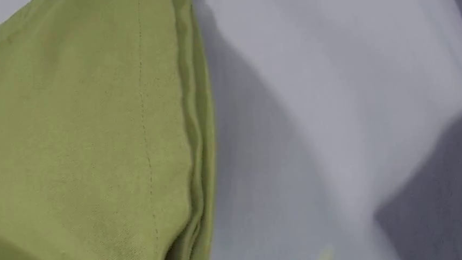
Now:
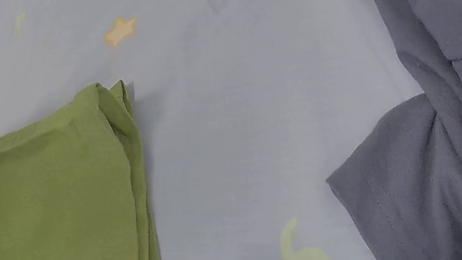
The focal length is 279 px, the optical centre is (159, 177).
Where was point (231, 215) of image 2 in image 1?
[251, 244]
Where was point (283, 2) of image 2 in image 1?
out of view
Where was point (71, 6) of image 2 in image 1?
out of view
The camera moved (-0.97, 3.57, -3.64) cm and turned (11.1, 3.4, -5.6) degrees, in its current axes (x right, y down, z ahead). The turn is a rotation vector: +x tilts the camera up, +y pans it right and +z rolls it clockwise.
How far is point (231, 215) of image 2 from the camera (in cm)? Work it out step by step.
Same point in image 1: (251, 244)
Lens distortion: small
Without the rotation = (251, 244) rotated by (-11.1, -3.4, 5.6) degrees = (229, 312)
Disparity in y = 312 − 215 = 97 px
Pixels from centre = 312 − 177 = 135 px
Depth = (focal length × move down − pixels from centre × move ahead) / disparity = (279 × 3.57 − 135 × (-3.64)) / 97 = (996.03 − (-491.4)) / 97 = 1487.43 / 97 = 15.3 cm
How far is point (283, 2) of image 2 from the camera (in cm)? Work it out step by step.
Same point in image 1: out of view, so can't triangulate
Depth ≈ 16.3 cm
